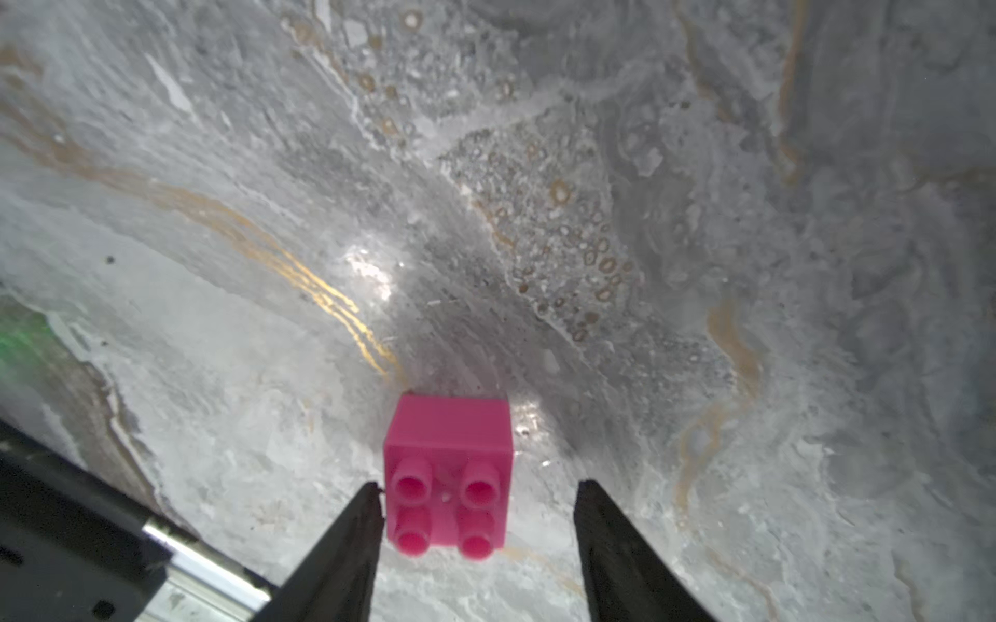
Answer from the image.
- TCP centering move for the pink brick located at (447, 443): Left by 1 centimetre, up by 2 centimetres.
